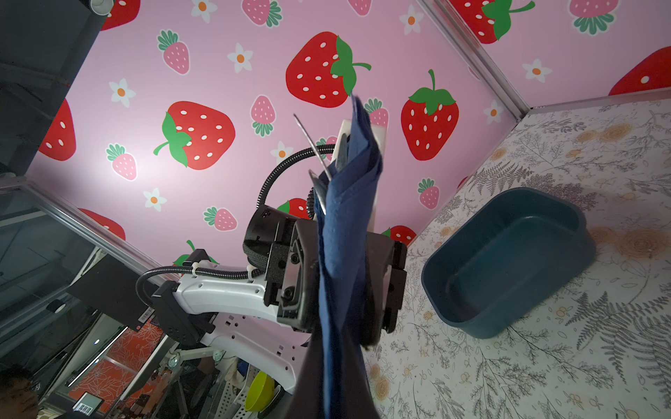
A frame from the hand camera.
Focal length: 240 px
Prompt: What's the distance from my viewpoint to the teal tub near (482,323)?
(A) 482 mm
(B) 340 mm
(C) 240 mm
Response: (B) 340 mm

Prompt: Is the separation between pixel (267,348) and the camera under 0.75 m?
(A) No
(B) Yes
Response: (B) Yes

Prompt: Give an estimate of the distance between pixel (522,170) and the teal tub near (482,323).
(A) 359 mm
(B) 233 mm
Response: (A) 359 mm

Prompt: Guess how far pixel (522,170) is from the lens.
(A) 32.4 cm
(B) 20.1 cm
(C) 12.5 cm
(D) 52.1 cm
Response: (D) 52.1 cm

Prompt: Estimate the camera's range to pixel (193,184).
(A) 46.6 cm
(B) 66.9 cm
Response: (B) 66.9 cm

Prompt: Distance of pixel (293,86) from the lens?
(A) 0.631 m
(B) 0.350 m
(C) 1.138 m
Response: (A) 0.631 m

